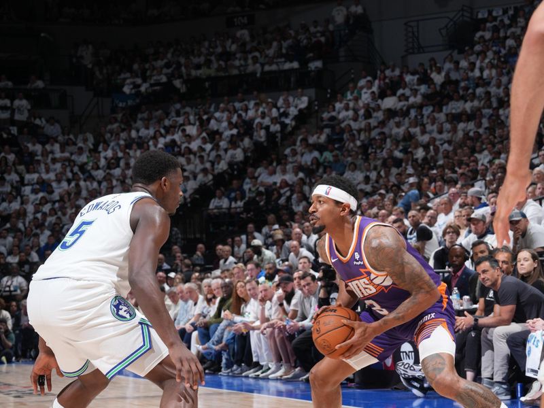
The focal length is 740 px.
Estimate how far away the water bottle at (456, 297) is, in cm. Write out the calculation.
Endpoints: (453, 288), (459, 309)
Real size ≈ 23.9 cm
Apparent size = √((459 - 453)² + (309 - 288)²) = 22 px
Depth = focal length × real size / apparent size = 740 × 23.9 / 22 = 803.9 cm
